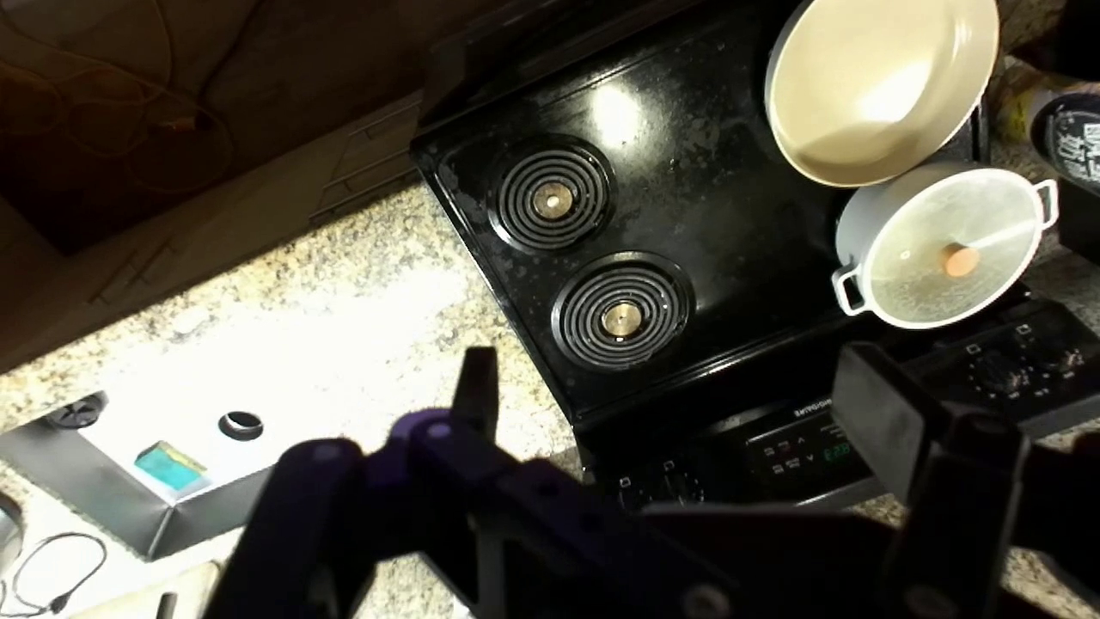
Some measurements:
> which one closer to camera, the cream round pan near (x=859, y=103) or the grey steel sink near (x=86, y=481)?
The closer one is the cream round pan.
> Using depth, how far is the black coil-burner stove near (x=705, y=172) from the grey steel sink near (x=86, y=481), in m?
Roughly 1.293 metres in a straight line.
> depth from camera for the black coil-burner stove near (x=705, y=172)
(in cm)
The black coil-burner stove near (x=705, y=172) sits about 87.3 centimetres away.
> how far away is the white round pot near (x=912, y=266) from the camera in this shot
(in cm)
Depth: 92.8 centimetres.
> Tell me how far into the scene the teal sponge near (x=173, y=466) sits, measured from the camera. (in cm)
Close to 130.4 centimetres.
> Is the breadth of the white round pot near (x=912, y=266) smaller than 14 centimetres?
No.
